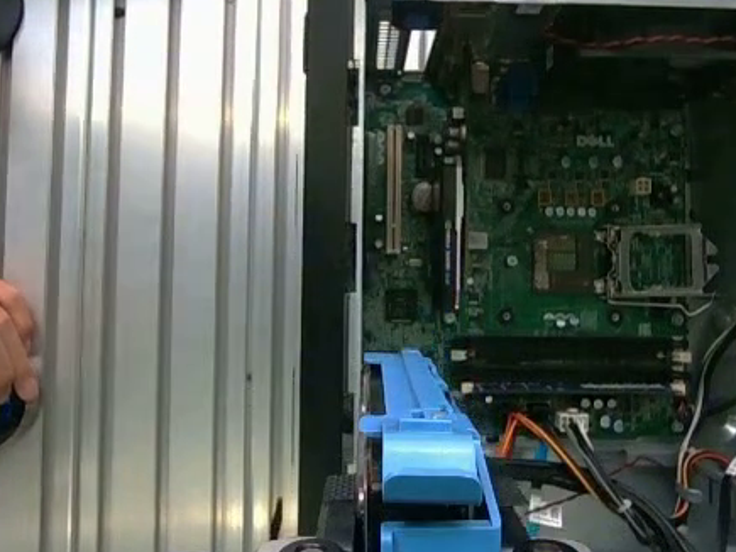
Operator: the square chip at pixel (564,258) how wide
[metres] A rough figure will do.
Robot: about 0.04 m
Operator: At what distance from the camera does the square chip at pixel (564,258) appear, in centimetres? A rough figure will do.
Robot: about 46 cm
